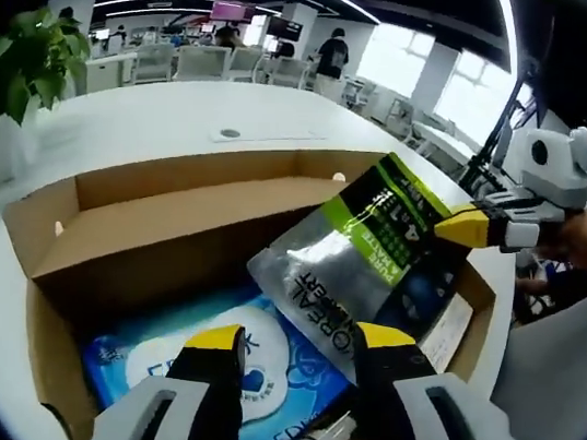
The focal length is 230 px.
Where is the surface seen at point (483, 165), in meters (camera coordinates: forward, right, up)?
(0.751, 0.845, 0.251)

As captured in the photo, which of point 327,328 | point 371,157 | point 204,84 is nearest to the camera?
point 327,328

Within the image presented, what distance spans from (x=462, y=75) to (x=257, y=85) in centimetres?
492.4

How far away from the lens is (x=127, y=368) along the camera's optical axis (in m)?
0.090

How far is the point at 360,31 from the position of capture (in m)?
4.262

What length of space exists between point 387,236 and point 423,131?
2307mm

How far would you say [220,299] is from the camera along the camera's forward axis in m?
0.143

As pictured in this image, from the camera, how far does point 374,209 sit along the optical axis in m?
0.161

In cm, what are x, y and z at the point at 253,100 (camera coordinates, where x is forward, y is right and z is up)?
(64.3, -12.7, 36.9)

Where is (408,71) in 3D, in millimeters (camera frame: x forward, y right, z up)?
(3969, 2562, 3400)

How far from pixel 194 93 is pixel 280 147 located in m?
0.432

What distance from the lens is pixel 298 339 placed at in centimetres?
13.9

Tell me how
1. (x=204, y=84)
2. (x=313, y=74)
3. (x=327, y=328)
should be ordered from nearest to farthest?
(x=327, y=328), (x=204, y=84), (x=313, y=74)

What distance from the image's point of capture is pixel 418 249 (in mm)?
157

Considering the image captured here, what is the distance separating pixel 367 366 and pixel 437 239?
0.432ft

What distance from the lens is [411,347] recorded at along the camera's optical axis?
0.259ft

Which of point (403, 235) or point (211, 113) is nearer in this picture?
point (403, 235)

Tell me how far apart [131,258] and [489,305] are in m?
0.261

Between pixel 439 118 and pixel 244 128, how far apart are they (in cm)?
497.5

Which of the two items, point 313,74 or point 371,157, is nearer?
point 371,157

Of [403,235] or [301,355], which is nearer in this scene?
[301,355]

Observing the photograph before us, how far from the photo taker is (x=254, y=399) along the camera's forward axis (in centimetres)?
10.5

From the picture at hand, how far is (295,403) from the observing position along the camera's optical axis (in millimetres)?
109
